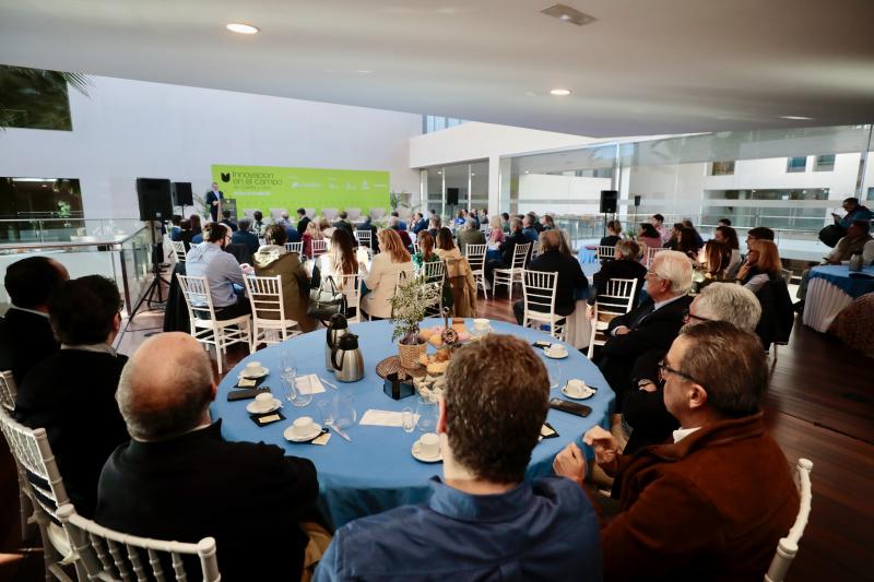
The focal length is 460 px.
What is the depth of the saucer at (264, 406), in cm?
186.6
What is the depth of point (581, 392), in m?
2.018
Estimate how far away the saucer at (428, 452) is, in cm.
153.4
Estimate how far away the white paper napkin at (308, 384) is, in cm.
213.1
